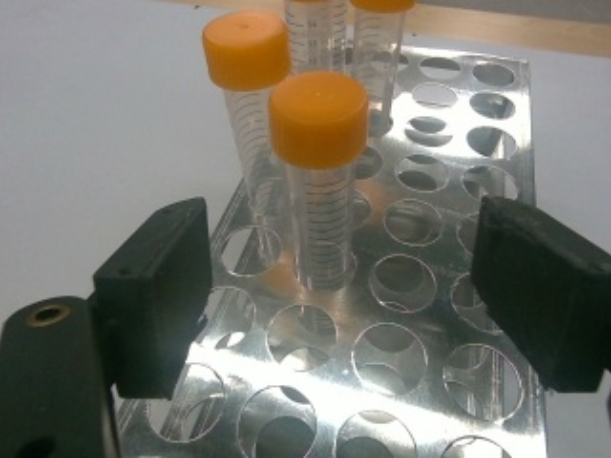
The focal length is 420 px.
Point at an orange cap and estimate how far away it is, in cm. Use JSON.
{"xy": [247, 52], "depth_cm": 9.5}
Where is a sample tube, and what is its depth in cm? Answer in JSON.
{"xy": [317, 107], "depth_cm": 8.1}
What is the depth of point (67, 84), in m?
0.31
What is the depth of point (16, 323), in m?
0.07
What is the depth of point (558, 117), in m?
0.28
